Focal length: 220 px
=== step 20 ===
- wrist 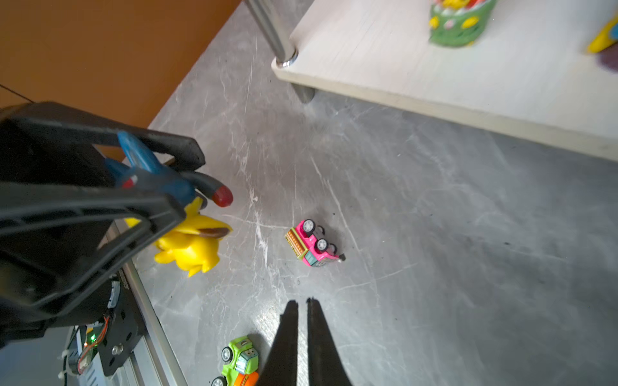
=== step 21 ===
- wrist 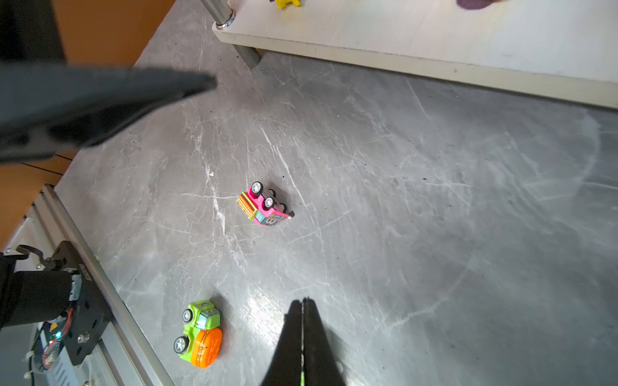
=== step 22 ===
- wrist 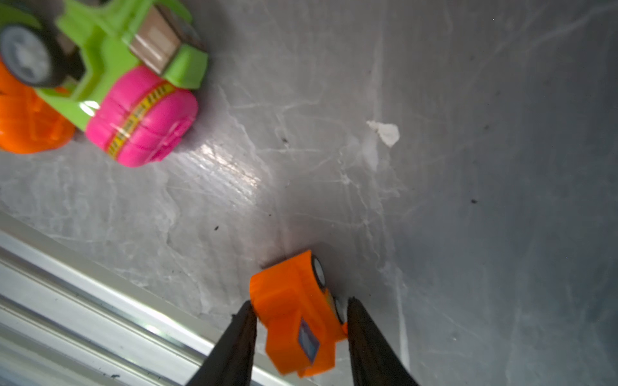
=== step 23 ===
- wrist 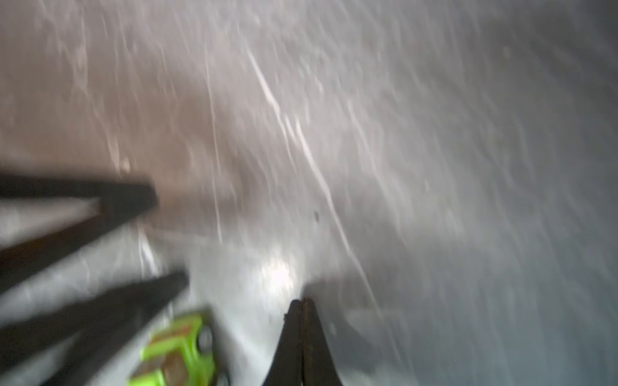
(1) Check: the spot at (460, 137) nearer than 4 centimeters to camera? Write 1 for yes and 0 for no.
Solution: 0
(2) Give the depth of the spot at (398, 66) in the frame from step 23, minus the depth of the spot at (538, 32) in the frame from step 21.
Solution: -4.7 centimeters
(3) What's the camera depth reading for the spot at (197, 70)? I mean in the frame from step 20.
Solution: 50.9 centimeters
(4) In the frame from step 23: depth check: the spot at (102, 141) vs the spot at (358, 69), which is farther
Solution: The spot at (102, 141)
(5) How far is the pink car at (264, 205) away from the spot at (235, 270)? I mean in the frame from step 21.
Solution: 8.0 centimeters
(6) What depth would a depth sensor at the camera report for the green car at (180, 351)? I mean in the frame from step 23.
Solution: 9.8 centimeters
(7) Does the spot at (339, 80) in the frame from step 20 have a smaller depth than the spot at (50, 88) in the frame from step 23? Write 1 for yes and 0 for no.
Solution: 0
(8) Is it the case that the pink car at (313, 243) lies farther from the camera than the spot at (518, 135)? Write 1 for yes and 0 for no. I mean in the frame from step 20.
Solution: 1
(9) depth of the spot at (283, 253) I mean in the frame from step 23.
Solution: 10.3 centimeters
